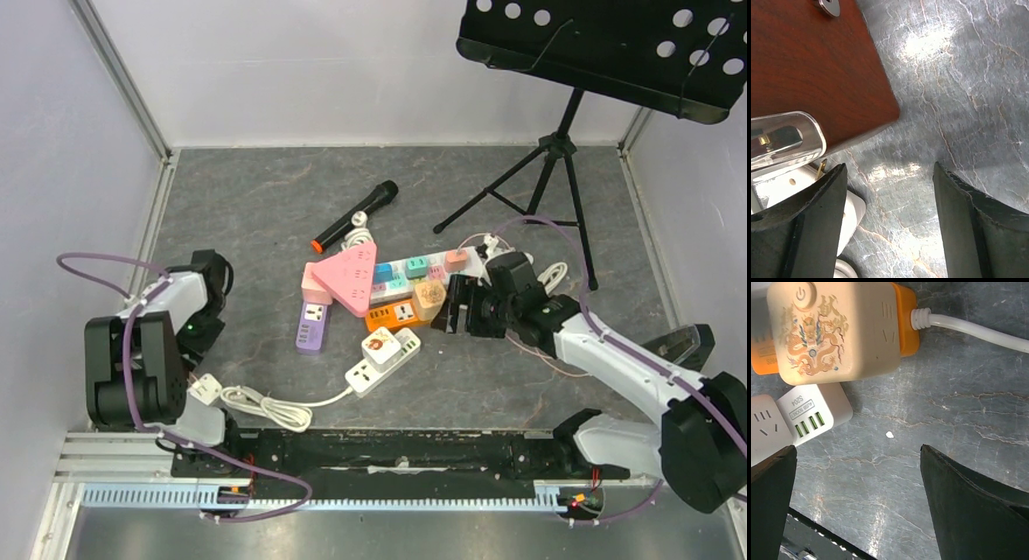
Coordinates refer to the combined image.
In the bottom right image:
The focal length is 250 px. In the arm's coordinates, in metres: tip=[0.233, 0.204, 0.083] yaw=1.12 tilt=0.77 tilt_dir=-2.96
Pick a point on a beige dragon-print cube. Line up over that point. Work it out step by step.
Beige dragon-print cube: pixel (834, 332)
Spot straight below the gripper: (904, 419)
Offset right in the picture: about -0.003 m
Offset up in the picture: about 0.066 m
Picture right, in the arm's axes = (cos(yaw), sin(yaw)) = (cos(1.12), sin(1.12)) = (0.436, 0.900)
Picture up, in the arm's axes = (-sin(yaw), cos(yaw)) = (-0.900, 0.436)
Move = offset right * picture right + offset up * picture up = -0.003 * (0.436, 0.900) + 0.066 * (-0.900, 0.436) = (-0.061, 0.026) m
New position = tip + move = (0.233, 0.204) + (-0.061, 0.026) = (0.172, 0.230) m
Length of the move = sqrt((-0.061)^2 + 0.026^2) = 0.066 m
Lined up already (within 0.02 m)? 0.066 >= 0.02, so no
